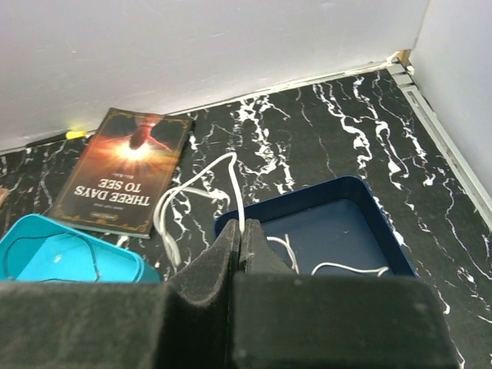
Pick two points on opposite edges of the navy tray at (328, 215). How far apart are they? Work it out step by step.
Actual size: about 9.7 cm
Edges: (329, 261), (331, 180)
Size in the image = sqrt((331 - 329)^2 + (261 - 180)^2) = 81 px
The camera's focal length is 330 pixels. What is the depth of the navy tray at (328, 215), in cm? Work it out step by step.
Distance from the camera = focal length * actual size / size in the image = 330 * 9.7 / 81 = 39.5 cm
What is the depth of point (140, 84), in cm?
53.2
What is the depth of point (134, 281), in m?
0.36
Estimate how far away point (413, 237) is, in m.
0.40
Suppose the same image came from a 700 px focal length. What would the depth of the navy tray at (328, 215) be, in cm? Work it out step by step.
Distance from the camera = focal length * actual size / size in the image = 700 * 9.7 / 81 = 83.8 cm
